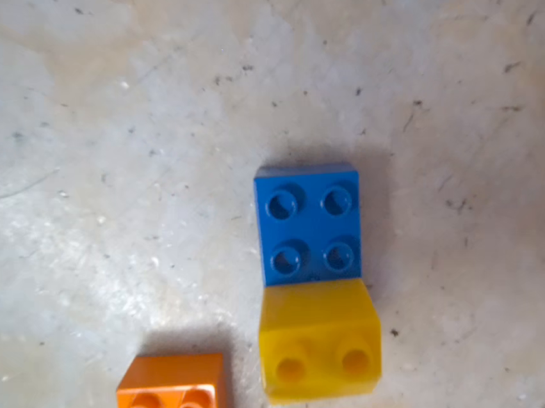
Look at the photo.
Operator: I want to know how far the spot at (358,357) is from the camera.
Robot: The spot at (358,357) sits about 108 millimetres away.
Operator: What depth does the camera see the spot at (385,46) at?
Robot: Estimated at 140 millimetres.
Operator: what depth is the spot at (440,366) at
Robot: It's roughly 161 millimetres from the lens.
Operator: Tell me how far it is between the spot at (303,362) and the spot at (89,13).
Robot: Looks like 114 millimetres.
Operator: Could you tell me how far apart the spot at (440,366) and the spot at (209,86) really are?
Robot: Approximately 129 millimetres.
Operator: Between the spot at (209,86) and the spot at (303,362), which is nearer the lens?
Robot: Closer: the spot at (303,362)
